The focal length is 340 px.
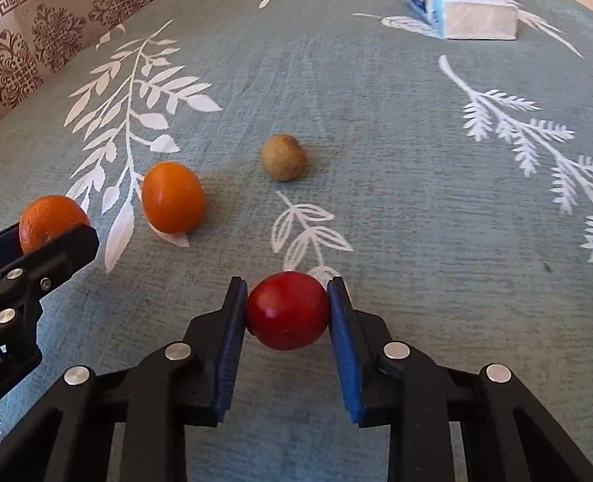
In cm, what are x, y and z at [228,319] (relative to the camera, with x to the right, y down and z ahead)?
(-2.0, 2.3, 9.7)

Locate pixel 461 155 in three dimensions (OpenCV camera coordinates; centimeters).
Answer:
(10.1, -5.0, 18.4)

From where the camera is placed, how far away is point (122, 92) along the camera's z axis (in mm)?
286

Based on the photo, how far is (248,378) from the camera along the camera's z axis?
0.437ft

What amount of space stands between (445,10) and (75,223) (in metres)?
0.332

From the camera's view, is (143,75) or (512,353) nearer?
(512,353)

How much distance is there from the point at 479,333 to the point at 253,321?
0.097 meters

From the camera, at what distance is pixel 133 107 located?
26.8 centimetres

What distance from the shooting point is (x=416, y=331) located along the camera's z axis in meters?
0.136

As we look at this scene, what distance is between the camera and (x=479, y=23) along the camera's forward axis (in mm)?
243

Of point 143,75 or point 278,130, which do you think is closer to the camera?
point 278,130

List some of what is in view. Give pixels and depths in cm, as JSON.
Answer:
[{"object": "teal tablecloth", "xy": [398, 118], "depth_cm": 20.9}, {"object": "red fruit", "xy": [288, 311], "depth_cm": 10.9}]

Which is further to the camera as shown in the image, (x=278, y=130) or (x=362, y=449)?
(x=278, y=130)

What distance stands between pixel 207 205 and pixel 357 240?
0.288ft

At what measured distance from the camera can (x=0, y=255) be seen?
121mm

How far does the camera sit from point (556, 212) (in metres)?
0.152

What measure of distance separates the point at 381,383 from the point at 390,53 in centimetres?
26.9

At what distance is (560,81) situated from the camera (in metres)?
0.212
